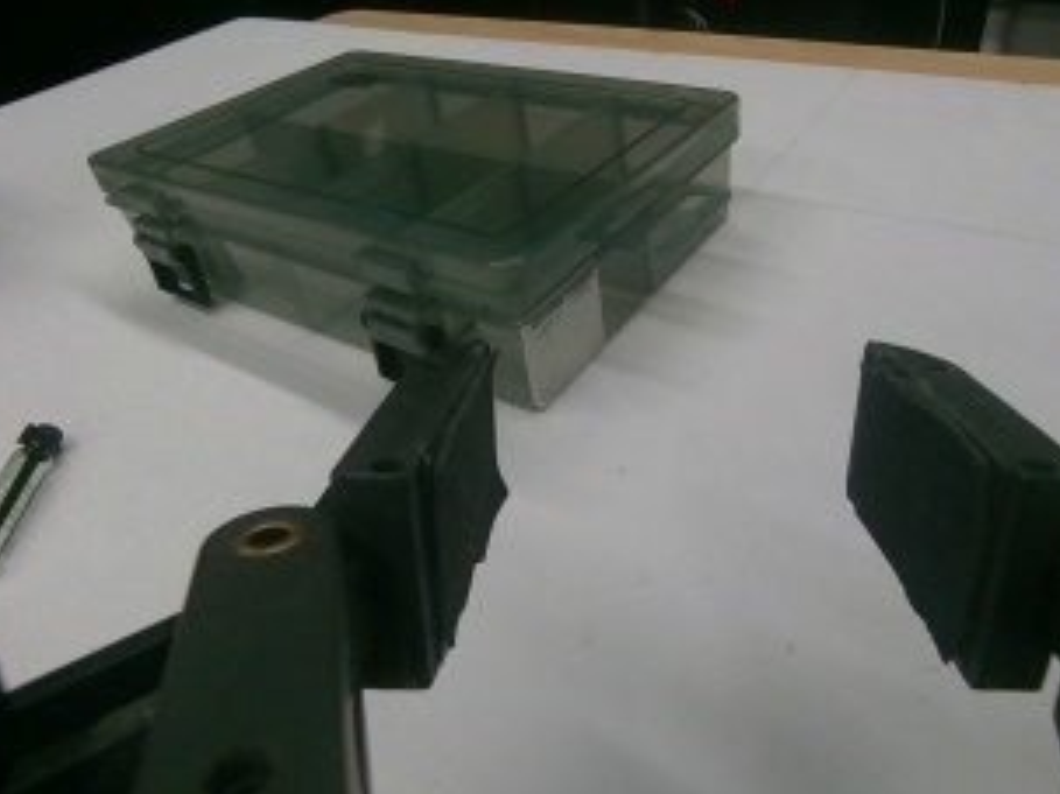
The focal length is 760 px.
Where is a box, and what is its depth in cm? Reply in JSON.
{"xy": [571, 197], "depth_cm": 21.1}
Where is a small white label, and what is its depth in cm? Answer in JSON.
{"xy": [561, 337], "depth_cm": 21.2}
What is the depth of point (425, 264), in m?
0.196
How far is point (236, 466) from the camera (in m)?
0.211
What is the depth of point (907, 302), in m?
0.242
